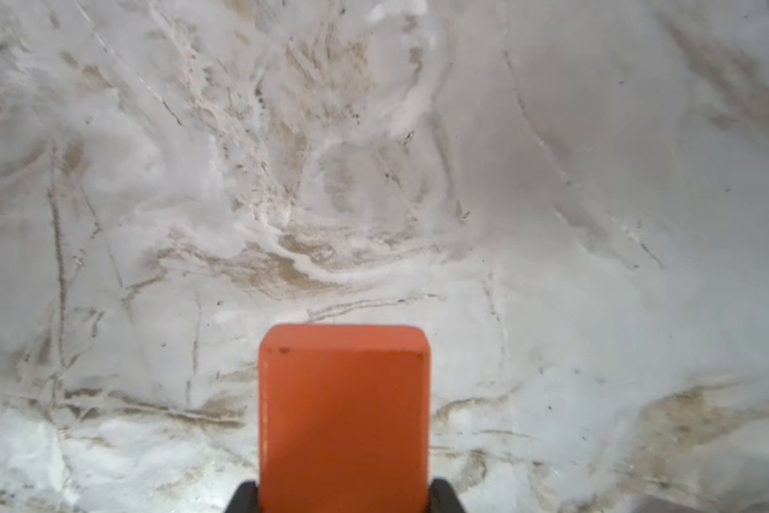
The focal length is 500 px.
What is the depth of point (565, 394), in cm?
19.4
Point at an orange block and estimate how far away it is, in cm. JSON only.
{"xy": [342, 493], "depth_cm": 8.3}
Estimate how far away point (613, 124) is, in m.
0.198
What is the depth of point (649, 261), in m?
0.194
